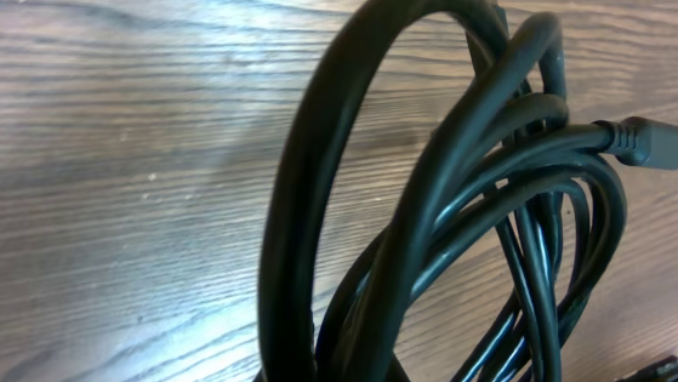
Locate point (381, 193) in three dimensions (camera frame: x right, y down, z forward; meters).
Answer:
(0.027, 0.002, 0.248)

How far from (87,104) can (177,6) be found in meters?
0.061

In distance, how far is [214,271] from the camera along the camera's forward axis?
21.9cm

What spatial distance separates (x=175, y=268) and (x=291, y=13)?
147mm

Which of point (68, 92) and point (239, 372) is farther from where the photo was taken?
point (239, 372)

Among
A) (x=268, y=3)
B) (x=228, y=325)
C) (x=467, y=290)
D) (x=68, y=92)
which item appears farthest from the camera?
(x=467, y=290)

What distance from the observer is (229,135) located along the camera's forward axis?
0.205m

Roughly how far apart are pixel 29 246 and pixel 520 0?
31.1 cm

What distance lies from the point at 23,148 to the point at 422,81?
0.208 meters

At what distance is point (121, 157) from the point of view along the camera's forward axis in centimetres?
18.9

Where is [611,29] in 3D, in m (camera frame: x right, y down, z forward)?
(0.205, -0.121, 0.291)

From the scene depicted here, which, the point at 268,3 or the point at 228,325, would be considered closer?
the point at 268,3

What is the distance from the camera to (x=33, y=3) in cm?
16.3

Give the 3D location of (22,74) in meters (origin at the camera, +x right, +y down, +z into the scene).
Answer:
(-0.135, -0.050, 0.167)

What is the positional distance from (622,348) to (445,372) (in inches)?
9.02

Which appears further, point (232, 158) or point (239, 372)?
point (239, 372)

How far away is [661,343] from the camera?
1.402ft

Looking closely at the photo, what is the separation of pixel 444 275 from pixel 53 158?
243 millimetres

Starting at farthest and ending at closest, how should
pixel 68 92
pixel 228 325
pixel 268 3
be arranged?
pixel 228 325
pixel 268 3
pixel 68 92

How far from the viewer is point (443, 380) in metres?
0.309

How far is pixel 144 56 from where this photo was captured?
183mm

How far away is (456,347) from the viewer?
0.306 metres

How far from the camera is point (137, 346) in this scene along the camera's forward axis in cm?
21.2
